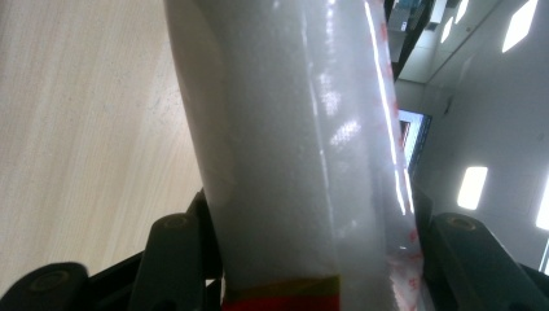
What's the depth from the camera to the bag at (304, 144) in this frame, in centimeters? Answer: About 6.4 centimeters from the camera.
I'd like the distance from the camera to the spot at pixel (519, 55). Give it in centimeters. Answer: It's roughly 255.4 centimeters from the lens.
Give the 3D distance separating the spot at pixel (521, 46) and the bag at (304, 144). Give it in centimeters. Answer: About 351.7 centimeters.
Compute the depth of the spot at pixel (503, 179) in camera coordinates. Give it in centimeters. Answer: Close to 250.6 centimeters.
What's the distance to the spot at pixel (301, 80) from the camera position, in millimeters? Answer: It's 62 millimeters away.
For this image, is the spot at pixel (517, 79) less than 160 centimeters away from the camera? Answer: no
